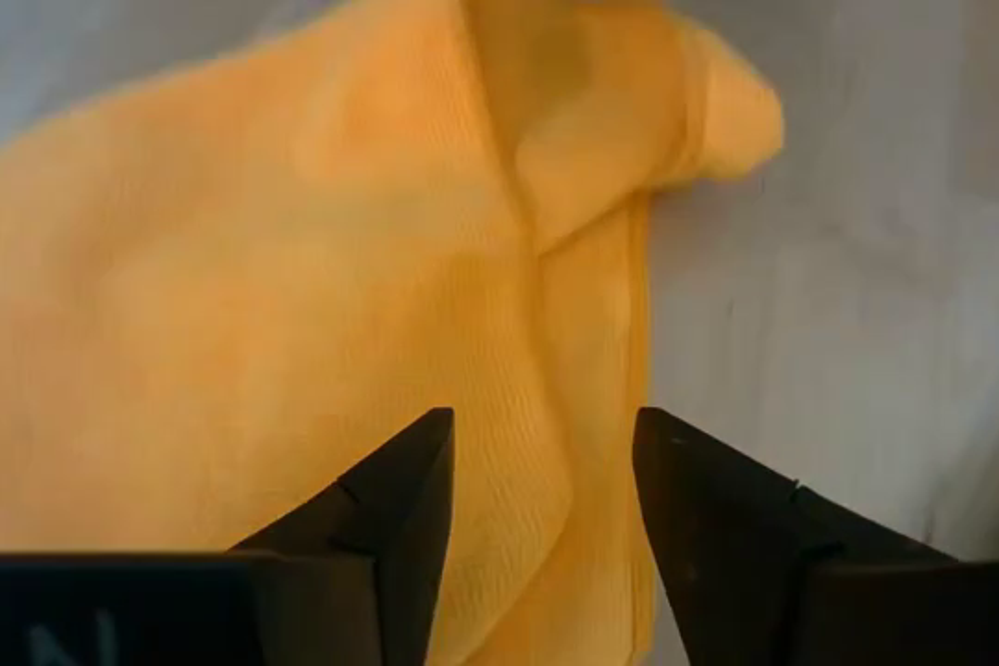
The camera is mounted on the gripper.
Centering the tool tip on the cloth seen at x=302, y=278 calls for a sideways translation of 61 mm to the left.
Relative to the camera, the cloth seen at x=302, y=278 sits at a depth of 163 mm.
